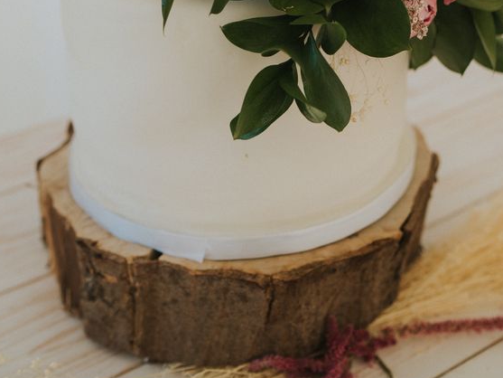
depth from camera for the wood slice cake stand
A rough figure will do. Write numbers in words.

one hundred two centimetres

